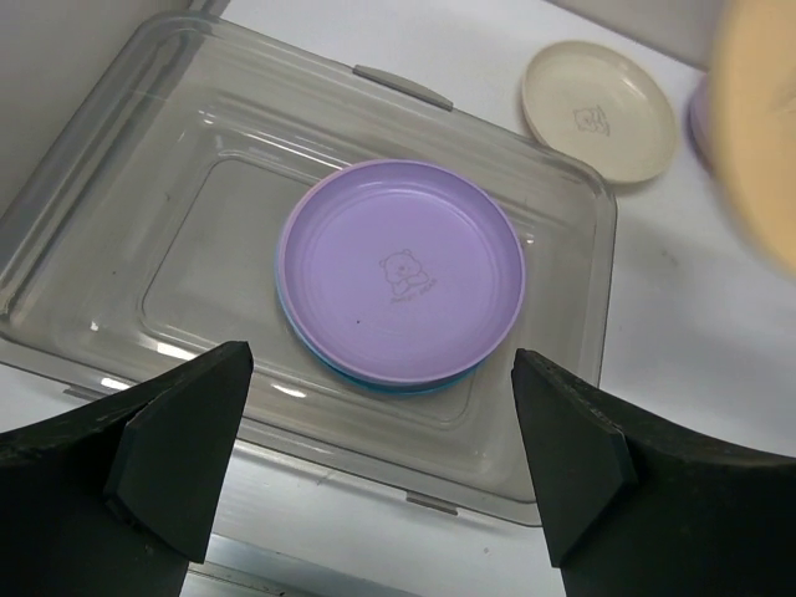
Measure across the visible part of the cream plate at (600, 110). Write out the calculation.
True size: about 19.9 cm
Edges: (527, 67), (674, 151)
Size in pixels = sqrt((674 - 527)^2 + (151 - 67)^2) = 169 px
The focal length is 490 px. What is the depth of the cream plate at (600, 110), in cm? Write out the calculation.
Depth = focal length * true size / size in pixels = 490 * 19.9 / 169 = 57.7 cm
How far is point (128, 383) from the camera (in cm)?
29.2
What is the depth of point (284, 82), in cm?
45.0
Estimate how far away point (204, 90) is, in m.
0.471
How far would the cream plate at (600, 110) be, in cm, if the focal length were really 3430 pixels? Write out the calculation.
Depth = focal length * true size / size in pixels = 3430 * 19.9 / 169 = 403.9 cm
